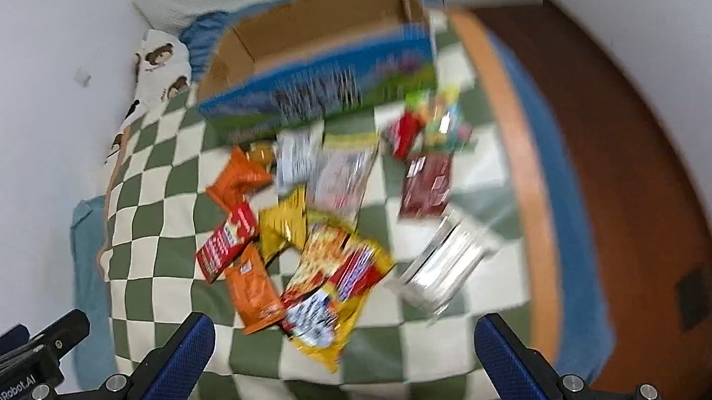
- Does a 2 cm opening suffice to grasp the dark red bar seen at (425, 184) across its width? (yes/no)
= no
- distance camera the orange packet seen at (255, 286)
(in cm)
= 38.2
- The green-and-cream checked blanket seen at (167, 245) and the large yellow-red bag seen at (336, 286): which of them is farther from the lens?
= green-and-cream checked blanket
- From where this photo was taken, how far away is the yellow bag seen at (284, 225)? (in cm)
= 38.5
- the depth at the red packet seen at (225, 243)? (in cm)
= 41.3
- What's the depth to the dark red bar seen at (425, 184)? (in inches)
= 13.9
